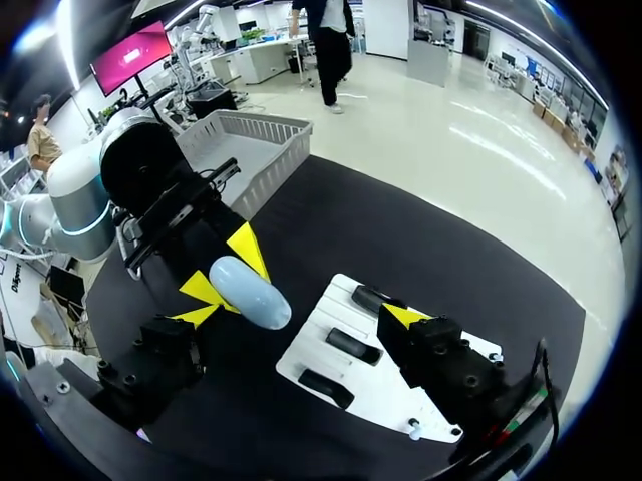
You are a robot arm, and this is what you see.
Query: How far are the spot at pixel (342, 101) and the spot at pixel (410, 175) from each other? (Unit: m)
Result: 1.373 m
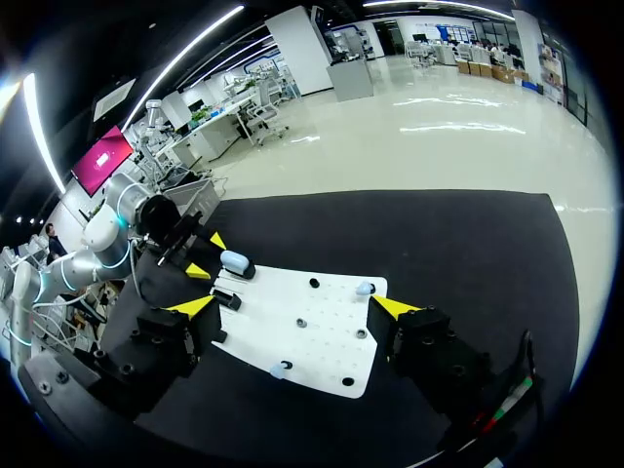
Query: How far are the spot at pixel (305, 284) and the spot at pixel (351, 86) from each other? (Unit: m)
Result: 3.959 m
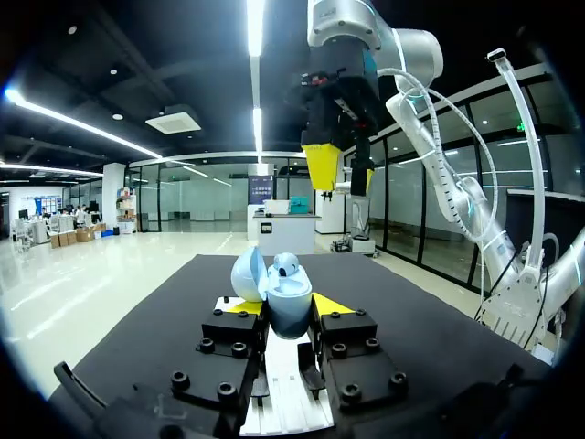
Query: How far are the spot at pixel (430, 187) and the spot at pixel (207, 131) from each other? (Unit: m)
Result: 4.488 m
